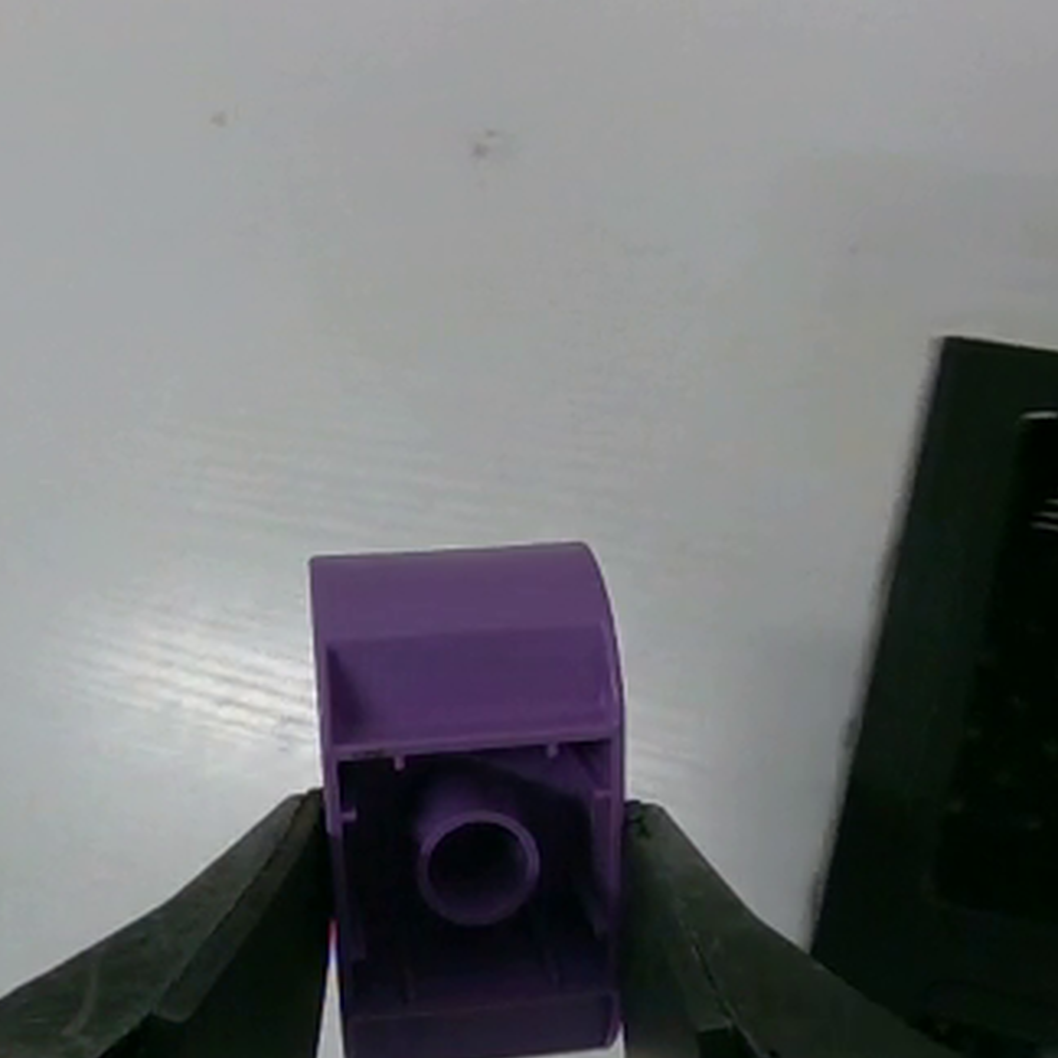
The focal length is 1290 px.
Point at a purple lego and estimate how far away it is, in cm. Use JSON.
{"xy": [465, 661], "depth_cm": 13.7}
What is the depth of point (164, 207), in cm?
37.5
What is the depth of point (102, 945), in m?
0.10
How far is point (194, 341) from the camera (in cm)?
37.0
